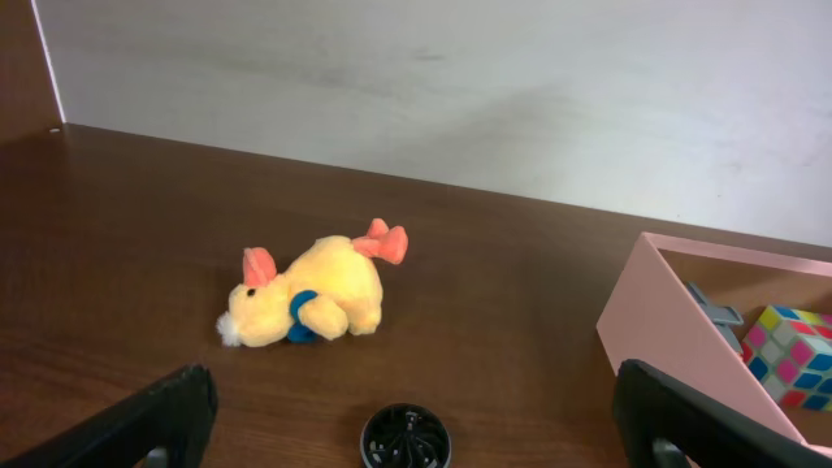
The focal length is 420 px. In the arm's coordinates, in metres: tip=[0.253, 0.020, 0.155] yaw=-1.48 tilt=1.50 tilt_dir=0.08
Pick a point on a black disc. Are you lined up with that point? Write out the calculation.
Black disc: pixel (406, 440)
Where the gripper would land if lowered vertically: below the image
Error right in the image ≈ 0.014 m
Error up in the image ≈ 0.078 m
Image right, in the arm's axes = (cos(yaw), sin(yaw)) = (cos(-1.48), sin(-1.48)) = (0.091, -0.996)
Image up, in the arm's axes = (-sin(yaw), cos(yaw)) = (0.996, 0.091)
Move = error right × image right + error up × image up = 0.014 × (0.091, -0.996) + 0.078 × (0.996, 0.091) = (0.079, -0.007) m
New position = tip + move = (0.253, 0.020) + (0.079, -0.007) = (0.332, 0.013) m
Distance to move = √(0.079² + (-0.007)²) = 0.079 m
Lined up (within 0.02 m)? 0.079 ≥ 0.02, so no
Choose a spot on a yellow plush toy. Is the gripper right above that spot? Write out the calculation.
Yellow plush toy: pixel (302, 304)
Where the gripper would land if lowered vertically: below the image
Error right in the image ≈ -0.064 m
Error up in the image ≈ 0.162 m
Image right, in the arm's axes = (cos(yaw), sin(yaw)) = (cos(-1.48), sin(-1.48)) = (0.091, -0.996)
Image up, in the arm's axes = (-sin(yaw), cos(yaw)) = (0.996, 0.091)
Move = error right × image right + error up × image up = -0.064 × (0.091, -0.996) + 0.162 × (0.996, 0.091) = (0.156, 0.078) m
New position = tip + move = (0.253, 0.020) + (0.156, 0.078) = (0.409, 0.098) m
Distance to move = √(0.156² + 0.078²) = 0.174 m
Lined up (within 0.02 m)? 0.174 ≥ 0.02, so no
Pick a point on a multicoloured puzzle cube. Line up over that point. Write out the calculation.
Multicoloured puzzle cube: pixel (787, 343)
Where the gripper would land if lowered vertically: below the image
Error right in the image ≈ 0.309 m
Error up in the image ≈ 0.176 m
Image right, in the arm's axes = (cos(yaw), sin(yaw)) = (cos(-1.48), sin(-1.48)) = (0.091, -0.996)
Image up, in the arm's axes = (-sin(yaw), cos(yaw)) = (0.996, 0.091)
Move = error right × image right + error up × image up = 0.309 × (0.091, -0.996) + 0.176 × (0.996, 0.091) = (0.203, -0.292) m
New position = tip + move = (0.253, 0.020) + (0.203, -0.292) = (0.456, -0.272) m
Distance to move = √(0.203² + (-0.292)²) = 0.356 m
Lined up to begin with (within 0.02 m)? 0.356 ≥ 0.02, so no
